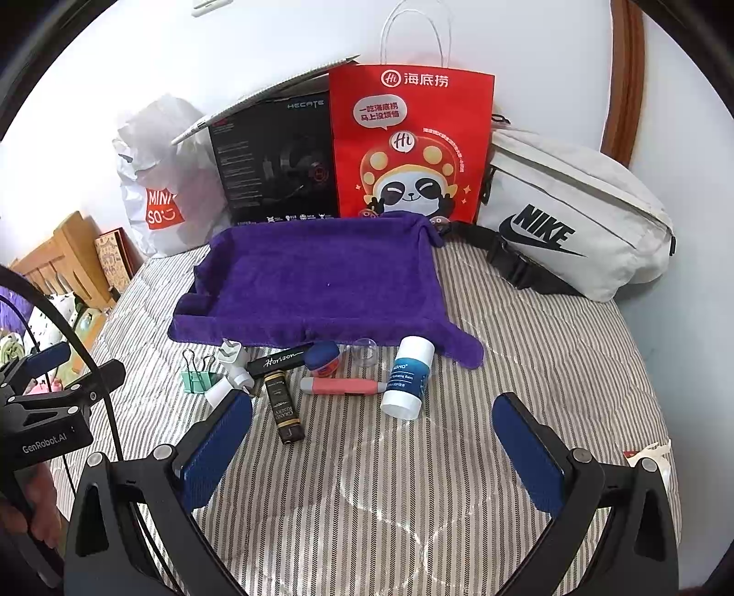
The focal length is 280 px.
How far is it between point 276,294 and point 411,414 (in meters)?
0.235

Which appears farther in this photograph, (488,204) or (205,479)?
(488,204)

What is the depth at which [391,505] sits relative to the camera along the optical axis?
19.4 centimetres

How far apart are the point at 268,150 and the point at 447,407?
43.8 cm

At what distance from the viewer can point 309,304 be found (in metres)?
0.347

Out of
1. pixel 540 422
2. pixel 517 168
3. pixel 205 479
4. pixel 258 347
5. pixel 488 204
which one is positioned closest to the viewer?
pixel 205 479

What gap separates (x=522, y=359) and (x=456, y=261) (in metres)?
0.182

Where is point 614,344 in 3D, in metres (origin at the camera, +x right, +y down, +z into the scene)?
(0.343, 0.047, 0.290)

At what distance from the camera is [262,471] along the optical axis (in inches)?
8.43

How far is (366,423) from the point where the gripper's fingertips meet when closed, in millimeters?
139

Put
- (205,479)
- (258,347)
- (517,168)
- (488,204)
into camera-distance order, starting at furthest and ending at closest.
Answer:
(488,204), (517,168), (258,347), (205,479)

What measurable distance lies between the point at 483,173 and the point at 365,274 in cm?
24.2

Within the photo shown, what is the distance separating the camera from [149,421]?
0.776ft

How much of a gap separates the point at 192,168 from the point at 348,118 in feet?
0.888

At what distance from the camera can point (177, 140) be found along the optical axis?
0.270 meters

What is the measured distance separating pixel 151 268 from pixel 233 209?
216 mm

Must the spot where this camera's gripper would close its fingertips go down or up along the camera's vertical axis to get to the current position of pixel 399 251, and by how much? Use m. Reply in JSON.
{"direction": "up", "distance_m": 0.125}

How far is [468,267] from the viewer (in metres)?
0.396

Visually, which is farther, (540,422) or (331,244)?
(331,244)

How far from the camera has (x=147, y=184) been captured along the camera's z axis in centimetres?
30.1

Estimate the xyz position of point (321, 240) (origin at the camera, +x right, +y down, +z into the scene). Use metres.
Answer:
(-0.081, -0.112, 0.430)

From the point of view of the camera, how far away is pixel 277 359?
28.6 centimetres

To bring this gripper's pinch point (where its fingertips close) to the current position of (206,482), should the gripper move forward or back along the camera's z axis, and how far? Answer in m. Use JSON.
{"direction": "back", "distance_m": 0.066}

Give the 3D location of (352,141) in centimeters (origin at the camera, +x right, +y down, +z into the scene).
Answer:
(-3.1, -24.4, 35.4)

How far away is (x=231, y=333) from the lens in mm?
297

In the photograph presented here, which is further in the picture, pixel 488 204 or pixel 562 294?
pixel 488 204

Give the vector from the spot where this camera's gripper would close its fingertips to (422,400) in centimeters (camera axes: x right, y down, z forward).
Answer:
(4.3, 4.4, 11.2)
